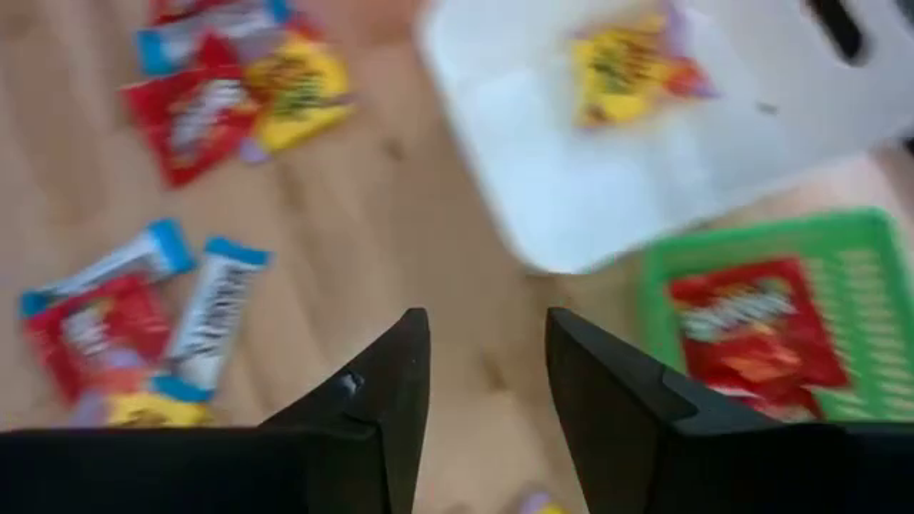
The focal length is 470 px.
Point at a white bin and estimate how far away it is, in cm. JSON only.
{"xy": [589, 192], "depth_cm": 26.7}
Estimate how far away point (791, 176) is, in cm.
21.9
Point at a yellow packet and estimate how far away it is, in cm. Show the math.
Location: (300, 79)
Edges: (274, 52), (314, 132)
Apparent size = √((314 - 274)² + (132 - 52)²) = 89 px
True size ≈ 5.4 cm
Depth = focal length · true size / apparent size = 470 · 5.4 / 89 = 28.5 cm
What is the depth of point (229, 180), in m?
0.28
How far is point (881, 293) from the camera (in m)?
0.21
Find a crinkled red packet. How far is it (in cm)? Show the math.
Location: (192, 106)
Edges: (173, 76), (225, 156)
Apparent size = √((225 - 173)² + (156 - 76)²) = 95 px
True size ≈ 6.0 cm
Depth = focal length · true size / apparent size = 470 · 6.0 / 95 = 29.7 cm
